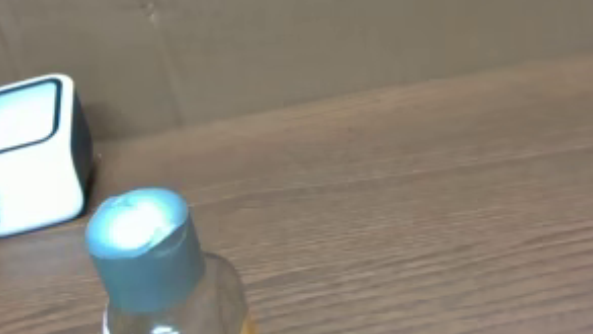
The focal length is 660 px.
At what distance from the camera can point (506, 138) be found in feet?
1.650

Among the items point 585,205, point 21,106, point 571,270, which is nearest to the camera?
point 571,270

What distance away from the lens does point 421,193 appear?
46.4cm

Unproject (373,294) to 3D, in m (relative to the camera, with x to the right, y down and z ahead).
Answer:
(0.044, 0.073, 0.387)

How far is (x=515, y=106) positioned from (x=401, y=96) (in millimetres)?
105

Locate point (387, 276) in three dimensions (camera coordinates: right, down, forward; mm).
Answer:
(54, 64, 396)

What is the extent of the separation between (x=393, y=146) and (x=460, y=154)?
0.056m

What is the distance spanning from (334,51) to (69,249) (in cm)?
29.4

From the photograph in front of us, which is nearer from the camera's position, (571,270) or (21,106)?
(571,270)

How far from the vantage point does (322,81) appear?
630mm

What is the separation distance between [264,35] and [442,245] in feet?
0.946

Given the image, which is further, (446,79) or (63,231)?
(446,79)

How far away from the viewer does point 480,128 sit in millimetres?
523

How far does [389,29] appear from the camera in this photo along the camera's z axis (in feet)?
1.973

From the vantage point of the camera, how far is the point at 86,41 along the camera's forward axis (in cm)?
62.0

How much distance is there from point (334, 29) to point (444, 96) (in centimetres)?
11.7

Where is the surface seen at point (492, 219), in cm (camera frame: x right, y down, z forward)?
(12.4, 3.2, 42.1)

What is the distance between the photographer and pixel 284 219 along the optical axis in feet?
1.550

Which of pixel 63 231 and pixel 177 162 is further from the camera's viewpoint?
pixel 177 162

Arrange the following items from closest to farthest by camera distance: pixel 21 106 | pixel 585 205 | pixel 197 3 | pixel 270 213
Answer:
pixel 585 205, pixel 270 213, pixel 21 106, pixel 197 3

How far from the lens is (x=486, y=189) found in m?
0.450

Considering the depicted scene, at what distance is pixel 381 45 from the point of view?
1.997 ft

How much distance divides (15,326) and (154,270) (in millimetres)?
291
